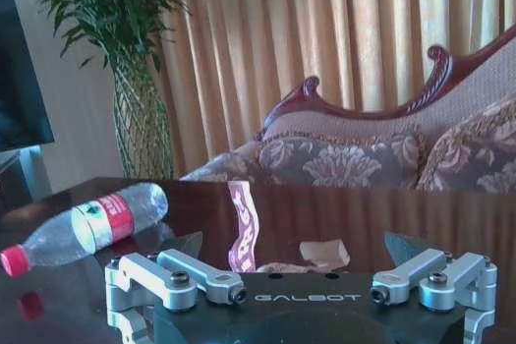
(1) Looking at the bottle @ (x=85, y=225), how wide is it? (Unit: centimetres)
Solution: Roughly 6.3 cm.
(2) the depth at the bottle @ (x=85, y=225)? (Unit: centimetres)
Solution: Approximately 48.4 cm.
